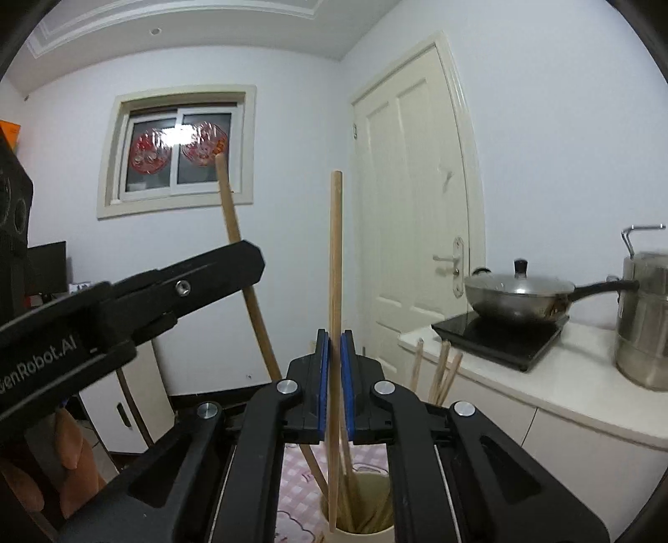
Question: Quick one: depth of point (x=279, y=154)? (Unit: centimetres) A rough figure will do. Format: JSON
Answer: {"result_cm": 148}

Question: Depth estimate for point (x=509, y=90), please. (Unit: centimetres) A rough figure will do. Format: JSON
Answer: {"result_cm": 59}

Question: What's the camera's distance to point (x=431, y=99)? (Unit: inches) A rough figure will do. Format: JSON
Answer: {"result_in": 37}

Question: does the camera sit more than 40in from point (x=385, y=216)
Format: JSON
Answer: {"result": true}

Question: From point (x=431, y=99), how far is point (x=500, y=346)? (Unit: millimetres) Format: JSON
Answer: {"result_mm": 1098}

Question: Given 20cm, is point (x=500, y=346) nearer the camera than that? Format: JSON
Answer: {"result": false}

